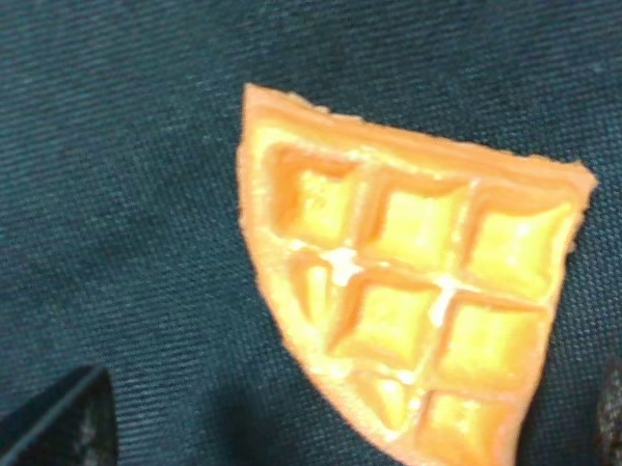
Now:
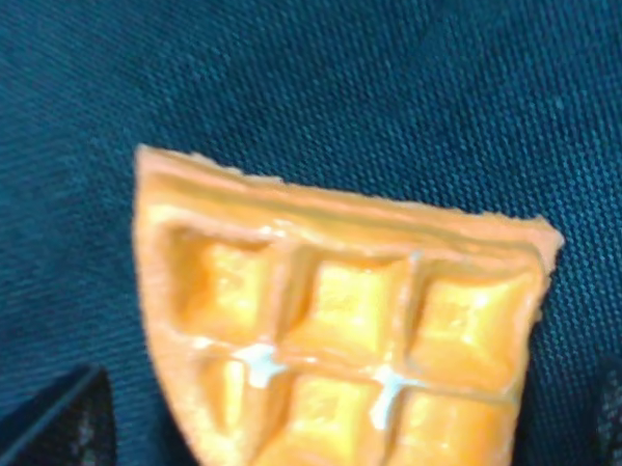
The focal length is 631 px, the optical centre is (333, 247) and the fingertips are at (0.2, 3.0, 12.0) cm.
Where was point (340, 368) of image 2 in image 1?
[407, 273]
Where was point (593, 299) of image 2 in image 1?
[617, 241]
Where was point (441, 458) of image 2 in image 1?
[484, 357]
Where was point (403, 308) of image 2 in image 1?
[462, 225]
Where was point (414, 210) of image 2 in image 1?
[472, 149]
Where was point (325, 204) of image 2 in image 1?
[397, 140]
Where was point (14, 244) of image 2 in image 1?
[123, 170]
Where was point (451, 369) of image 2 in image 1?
[498, 282]
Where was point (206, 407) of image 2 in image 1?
[296, 300]
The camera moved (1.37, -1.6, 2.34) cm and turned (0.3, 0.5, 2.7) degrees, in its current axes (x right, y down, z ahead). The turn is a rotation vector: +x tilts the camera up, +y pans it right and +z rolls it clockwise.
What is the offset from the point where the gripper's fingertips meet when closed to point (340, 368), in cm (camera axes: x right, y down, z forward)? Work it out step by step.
In image 1: (407, 273)
Lens distortion: small
Without the rotation = (407, 273) rotated by (-0.3, -0.5, -2.7) degrees = (403, 273)
Shift in y = 273 - 368 = -95 px
Pixels from centre = 273 - 247 = 26 px
Depth = (focal length * move down - pixels from centre * move ahead) / shift = (631 * (-1.6) - 26 * 2.34) / (-95) = (-1009.6 - 60.84) / (-95) = -1070.44 / (-95) = 11.3 cm
Right of the camera = (x - centre x) * depth / focal length = (340 - 333) * 11.3 / 631 = 0.1 cm
Down from the camera = (y - centre y) * depth / focal length = (368 - 247) * 11.3 / 631 = 2.2 cm
From the fingertips = (right, down, depth) - fingertips = (0.1, 2.2, 11.3) - (0.2, 3.0, 12.0) = (-0.1, -0.8, -0.7) cm
Between the fingers? maybe
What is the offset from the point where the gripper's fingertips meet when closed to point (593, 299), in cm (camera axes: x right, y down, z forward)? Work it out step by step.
In image 1: (617, 241)
Lens distortion: small
Without the rotation = (617, 241) rotated by (-0.3, -0.5, -2.7) degrees = (610, 231)
Shift in y = 231 - 299 = -68 px
Pixels from centre = 231 - 247 = -16 px
Depth = (focal length * move down - pixels from centre * move ahead) / shift = (631 * (-1.6) - (-16) * 2.34) / (-68) = (-1009.6 - (-37.44)) / (-68) = -972.16 / (-68) = 14.3 cm
Right of the camera = (x - centre x) * depth / focal length = (593 - 333) * 14.3 / 631 = 5.9 cm
Down from the camera = (y - centre y) * depth / focal length = (299 - 247) * 14.3 / 631 = 1.2 cm
From the fingertips = (right, down, depth) - fingertips = (5.9, 1.2, 14.3) - (0.2, 3.0, 12.0) = (5.7, -1.8, 2.3) cm
Between the fingers? no
